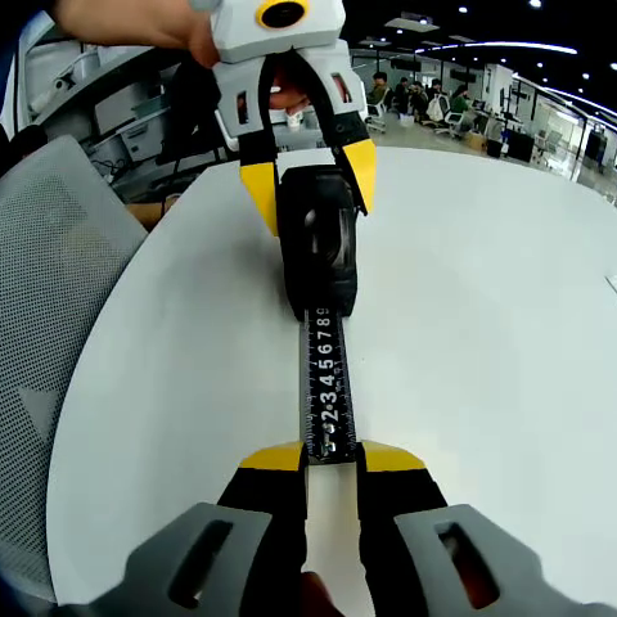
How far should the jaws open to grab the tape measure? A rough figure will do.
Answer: 22 millimeters.
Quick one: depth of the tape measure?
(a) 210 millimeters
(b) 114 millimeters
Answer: b
